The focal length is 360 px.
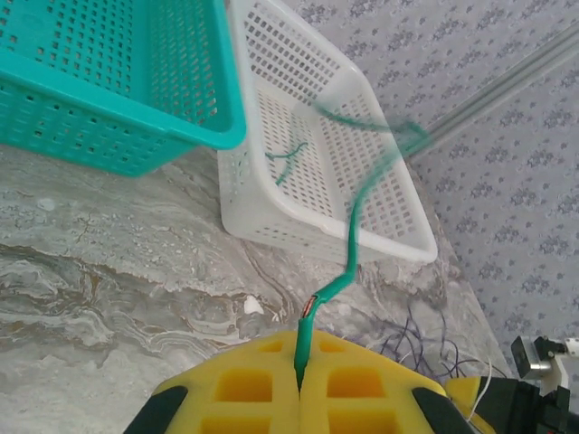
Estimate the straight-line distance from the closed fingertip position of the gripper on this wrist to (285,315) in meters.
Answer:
0.257

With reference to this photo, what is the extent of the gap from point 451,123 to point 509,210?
9.97 inches

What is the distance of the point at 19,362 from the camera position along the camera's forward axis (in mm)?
192

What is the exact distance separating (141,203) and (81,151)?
6.1 centimetres

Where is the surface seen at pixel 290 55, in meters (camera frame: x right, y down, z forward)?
(-0.004, -0.233, 0.508)

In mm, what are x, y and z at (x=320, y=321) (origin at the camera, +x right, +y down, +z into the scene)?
(28, 109, 372)

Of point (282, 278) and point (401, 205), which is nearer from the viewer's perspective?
point (282, 278)

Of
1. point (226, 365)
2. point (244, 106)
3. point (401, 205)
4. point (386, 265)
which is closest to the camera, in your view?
point (226, 365)

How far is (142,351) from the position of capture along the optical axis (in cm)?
23.8

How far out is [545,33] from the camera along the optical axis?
27.95 inches

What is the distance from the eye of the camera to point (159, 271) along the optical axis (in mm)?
275

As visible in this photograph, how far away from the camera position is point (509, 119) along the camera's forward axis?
79.5cm

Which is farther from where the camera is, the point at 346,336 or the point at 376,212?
the point at 376,212

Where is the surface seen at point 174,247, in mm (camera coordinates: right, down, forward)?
(-100, 25, 295)

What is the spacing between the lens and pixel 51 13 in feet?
1.058

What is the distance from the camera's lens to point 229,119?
25.9 cm

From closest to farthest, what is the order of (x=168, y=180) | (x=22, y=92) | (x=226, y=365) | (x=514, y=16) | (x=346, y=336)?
(x=226, y=365) < (x=22, y=92) < (x=168, y=180) < (x=346, y=336) < (x=514, y=16)

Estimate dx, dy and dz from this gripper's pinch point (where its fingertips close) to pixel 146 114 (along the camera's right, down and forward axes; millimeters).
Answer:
(-85, -94, 108)

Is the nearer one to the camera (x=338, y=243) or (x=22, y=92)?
(x=22, y=92)

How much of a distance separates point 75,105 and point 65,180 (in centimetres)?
8.9

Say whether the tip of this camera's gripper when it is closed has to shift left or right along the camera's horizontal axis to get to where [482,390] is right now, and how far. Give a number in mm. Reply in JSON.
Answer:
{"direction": "right", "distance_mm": 198}

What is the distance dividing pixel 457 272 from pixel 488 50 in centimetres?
45.7

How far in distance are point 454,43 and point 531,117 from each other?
25.4 centimetres

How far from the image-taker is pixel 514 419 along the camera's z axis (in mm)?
348

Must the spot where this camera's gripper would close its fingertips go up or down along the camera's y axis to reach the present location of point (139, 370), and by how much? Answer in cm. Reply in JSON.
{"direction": "down", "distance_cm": 6.5}

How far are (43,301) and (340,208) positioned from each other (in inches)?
14.11

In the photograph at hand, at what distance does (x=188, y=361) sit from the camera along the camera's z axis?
256 mm
